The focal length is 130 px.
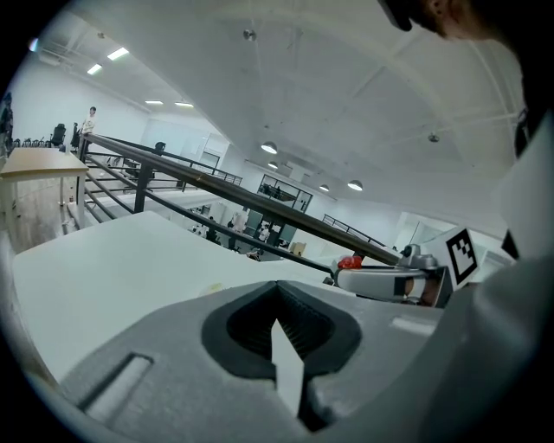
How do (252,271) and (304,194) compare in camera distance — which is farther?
(304,194)

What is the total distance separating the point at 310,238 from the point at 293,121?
6.68m

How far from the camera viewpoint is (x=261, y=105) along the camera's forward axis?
346.5 cm

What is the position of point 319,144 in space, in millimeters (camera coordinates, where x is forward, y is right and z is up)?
(4443, 1652, 2820)

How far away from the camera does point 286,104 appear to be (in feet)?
10.24

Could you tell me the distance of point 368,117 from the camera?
235.3cm

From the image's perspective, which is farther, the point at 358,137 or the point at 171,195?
the point at 358,137

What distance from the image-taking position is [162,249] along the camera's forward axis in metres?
0.35

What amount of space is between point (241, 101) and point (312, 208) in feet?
22.09

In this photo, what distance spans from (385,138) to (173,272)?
15.259 ft

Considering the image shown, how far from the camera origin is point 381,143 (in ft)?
9.34

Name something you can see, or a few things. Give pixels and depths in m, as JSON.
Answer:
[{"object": "strawberry", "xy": [349, 261], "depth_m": 0.140}]

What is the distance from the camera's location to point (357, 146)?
11.716 feet

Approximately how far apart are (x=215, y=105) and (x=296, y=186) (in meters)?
5.95

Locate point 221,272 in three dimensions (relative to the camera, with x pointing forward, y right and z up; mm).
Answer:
(401, -184, -181)

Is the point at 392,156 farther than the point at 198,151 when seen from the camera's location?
No

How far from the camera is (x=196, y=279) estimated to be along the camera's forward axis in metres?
0.33

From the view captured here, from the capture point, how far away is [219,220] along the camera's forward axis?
8.25m
